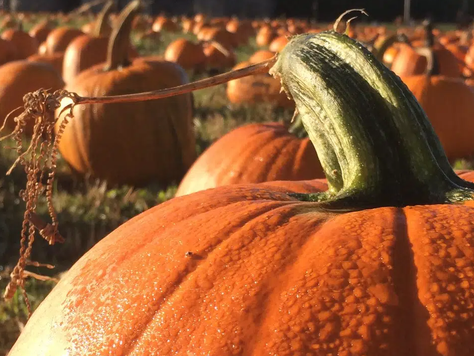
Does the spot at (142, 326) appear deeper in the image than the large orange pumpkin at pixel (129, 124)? no
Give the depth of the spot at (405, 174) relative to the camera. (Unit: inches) 83.1 inches
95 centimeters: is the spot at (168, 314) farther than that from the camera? yes
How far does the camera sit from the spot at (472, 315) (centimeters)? 205.6 centimeters
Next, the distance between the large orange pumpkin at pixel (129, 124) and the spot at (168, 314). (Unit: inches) 34.6 inches
